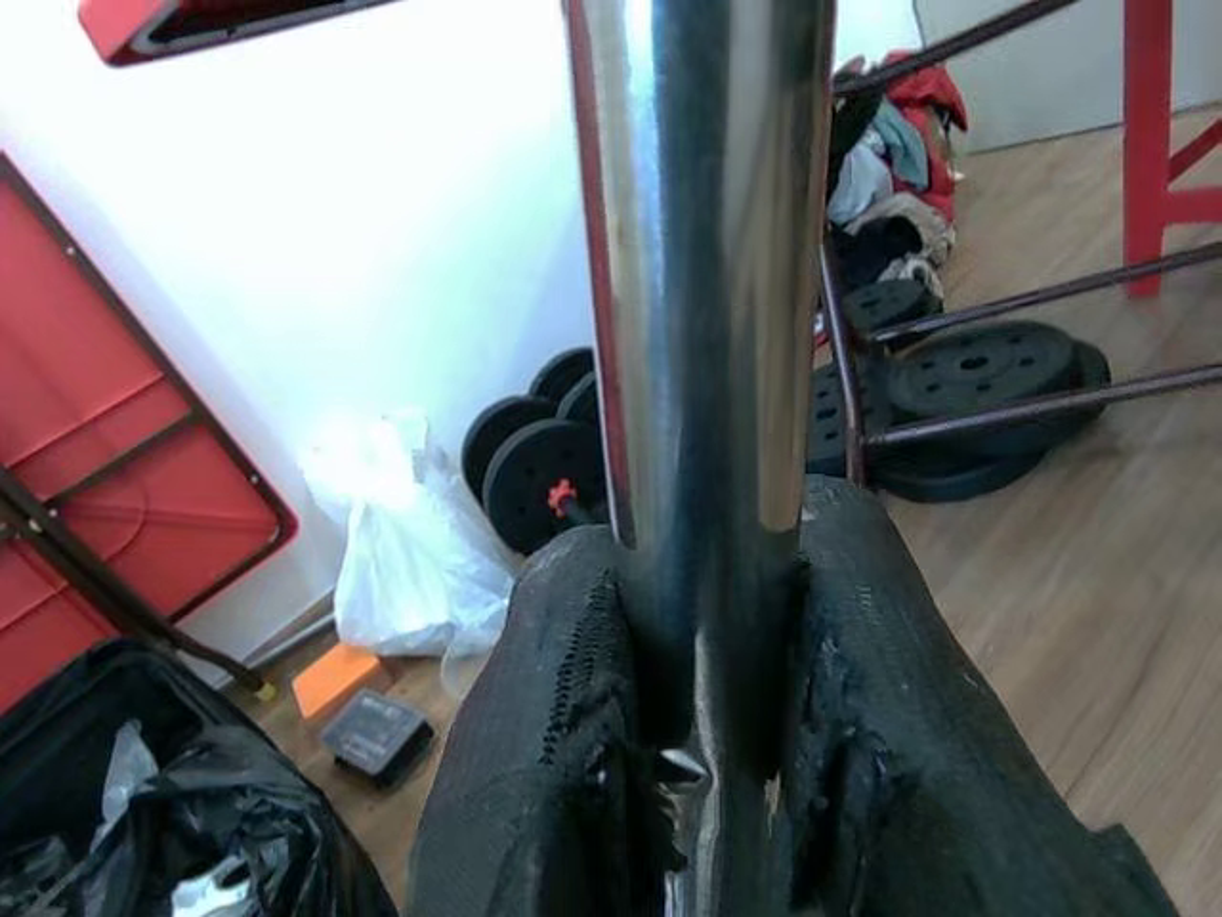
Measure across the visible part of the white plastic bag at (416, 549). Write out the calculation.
Actual size ≈ 33.5 cm
Edge pixels: (389, 417), (438, 655)
Size in the image = √((438 − 389)² + (655 − 417)²) = 243 px
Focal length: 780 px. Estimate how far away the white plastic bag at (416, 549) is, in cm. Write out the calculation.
Depth = focal length × actual size / size in the image = 780 × 33.5 / 243 = 107.5 cm
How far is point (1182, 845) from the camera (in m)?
0.515
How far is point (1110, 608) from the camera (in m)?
0.673
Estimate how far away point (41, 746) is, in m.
0.773
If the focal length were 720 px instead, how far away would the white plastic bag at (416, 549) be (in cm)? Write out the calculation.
Depth = focal length × actual size / size in the image = 720 × 33.5 / 243 = 99.3 cm
